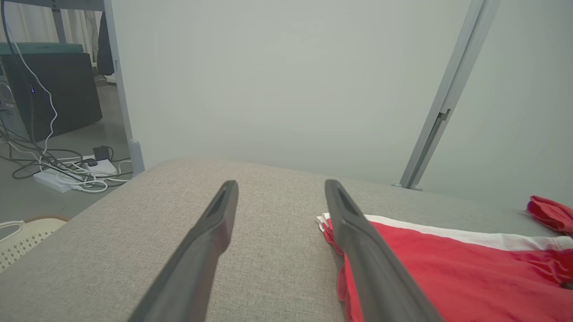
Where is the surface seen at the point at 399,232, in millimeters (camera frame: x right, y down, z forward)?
(141, 77, 271)

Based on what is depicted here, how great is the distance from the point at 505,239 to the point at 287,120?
56.9 centimetres

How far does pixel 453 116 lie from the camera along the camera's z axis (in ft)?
2.10

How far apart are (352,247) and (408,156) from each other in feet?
2.41

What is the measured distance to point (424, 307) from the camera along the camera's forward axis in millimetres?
52

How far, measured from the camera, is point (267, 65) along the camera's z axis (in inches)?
25.06

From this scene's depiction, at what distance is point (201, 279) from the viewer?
6.3cm

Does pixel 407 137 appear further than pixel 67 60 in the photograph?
No

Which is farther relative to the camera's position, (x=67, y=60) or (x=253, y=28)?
(x=67, y=60)

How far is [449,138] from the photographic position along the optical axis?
26.36 inches

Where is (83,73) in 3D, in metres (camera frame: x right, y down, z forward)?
(-1.304, -0.626, 1.348)

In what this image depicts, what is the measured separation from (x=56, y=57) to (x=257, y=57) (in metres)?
1.27

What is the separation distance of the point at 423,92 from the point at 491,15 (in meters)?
0.23

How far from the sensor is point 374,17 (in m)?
0.55

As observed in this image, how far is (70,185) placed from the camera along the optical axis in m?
0.92

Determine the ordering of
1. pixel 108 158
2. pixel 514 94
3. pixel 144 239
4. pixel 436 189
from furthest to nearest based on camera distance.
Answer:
pixel 108 158 → pixel 436 189 → pixel 514 94 → pixel 144 239

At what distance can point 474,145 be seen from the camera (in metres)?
0.67

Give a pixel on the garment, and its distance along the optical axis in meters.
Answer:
[448, 268], 0.220 meters
